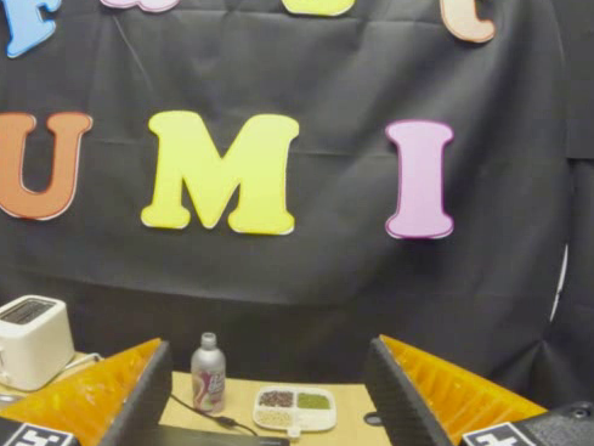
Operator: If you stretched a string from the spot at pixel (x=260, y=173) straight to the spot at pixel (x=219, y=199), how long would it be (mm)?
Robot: 122
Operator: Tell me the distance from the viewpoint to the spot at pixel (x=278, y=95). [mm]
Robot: 922
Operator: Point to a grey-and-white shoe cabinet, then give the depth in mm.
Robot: not in the image
